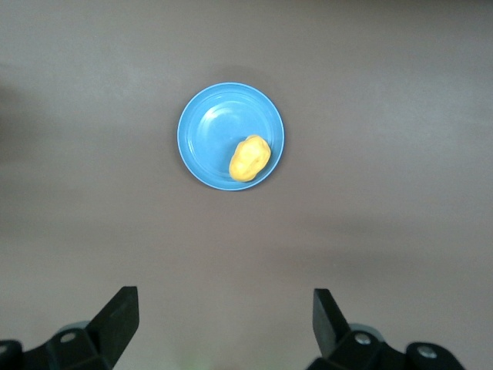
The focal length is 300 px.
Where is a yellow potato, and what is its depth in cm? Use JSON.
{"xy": [252, 153], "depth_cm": 53.2}
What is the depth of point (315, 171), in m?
0.59
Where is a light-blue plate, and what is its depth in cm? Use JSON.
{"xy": [228, 112], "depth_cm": 56.8}
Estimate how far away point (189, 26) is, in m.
0.54
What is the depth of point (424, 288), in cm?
63.0
